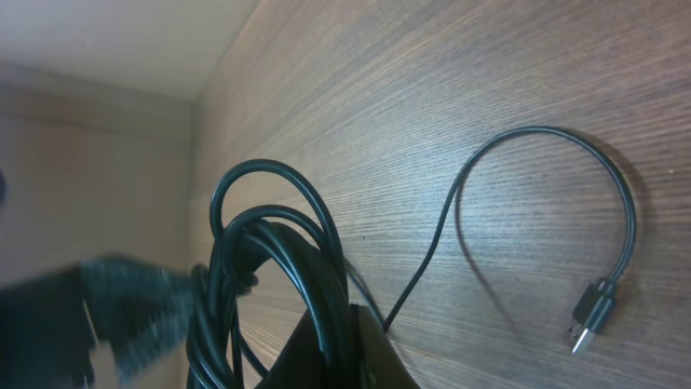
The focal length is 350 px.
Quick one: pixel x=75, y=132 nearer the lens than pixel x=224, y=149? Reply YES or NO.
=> NO
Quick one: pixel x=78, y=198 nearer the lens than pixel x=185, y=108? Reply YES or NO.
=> YES
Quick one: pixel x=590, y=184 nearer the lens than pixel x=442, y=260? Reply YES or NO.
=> YES
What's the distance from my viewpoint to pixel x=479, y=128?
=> 21.2 cm
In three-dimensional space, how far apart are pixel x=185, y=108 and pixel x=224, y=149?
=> 34.1 cm
